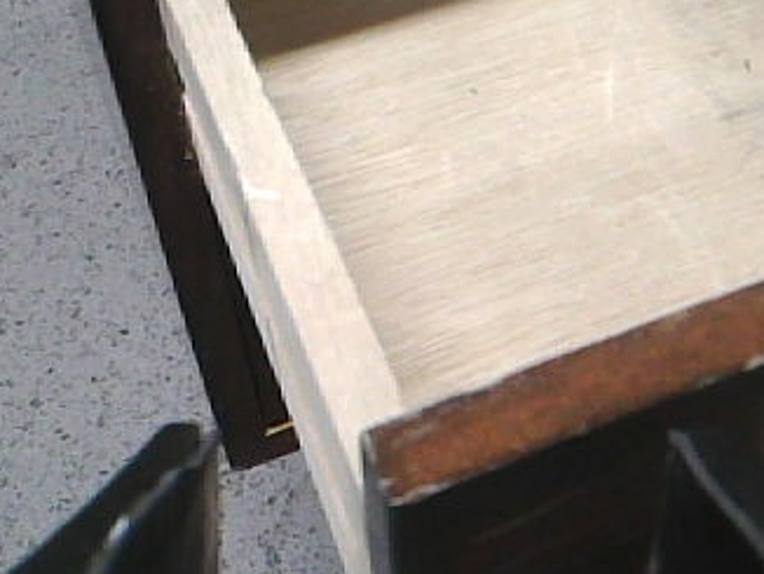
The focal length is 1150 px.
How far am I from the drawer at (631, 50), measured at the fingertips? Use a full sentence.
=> The Euclidean distance from the gripper fingertips to the drawer is 163 mm.
